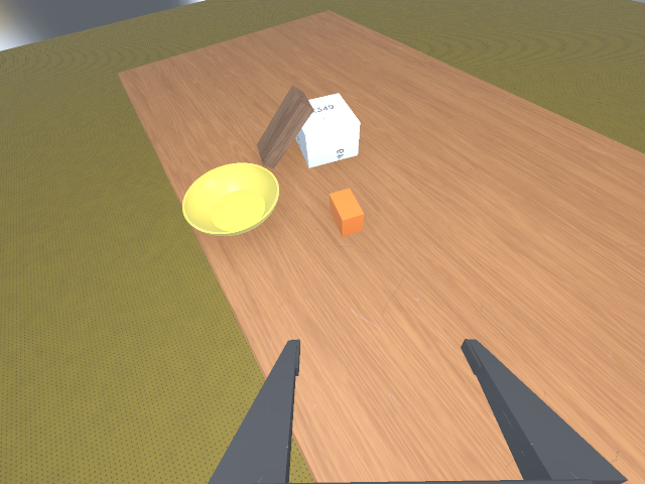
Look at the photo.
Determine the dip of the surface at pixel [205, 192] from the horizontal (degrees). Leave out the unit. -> 51
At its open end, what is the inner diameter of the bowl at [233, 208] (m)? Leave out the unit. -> 0.103
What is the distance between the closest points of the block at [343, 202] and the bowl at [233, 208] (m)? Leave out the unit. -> 0.056
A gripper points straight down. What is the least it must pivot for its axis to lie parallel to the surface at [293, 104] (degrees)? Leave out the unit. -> 42
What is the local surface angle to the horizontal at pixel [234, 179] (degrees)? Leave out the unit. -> 47
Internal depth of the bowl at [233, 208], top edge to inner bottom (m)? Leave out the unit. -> 0.025
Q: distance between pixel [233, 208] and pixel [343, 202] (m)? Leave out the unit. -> 0.134
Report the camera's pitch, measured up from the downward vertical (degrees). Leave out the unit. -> 34
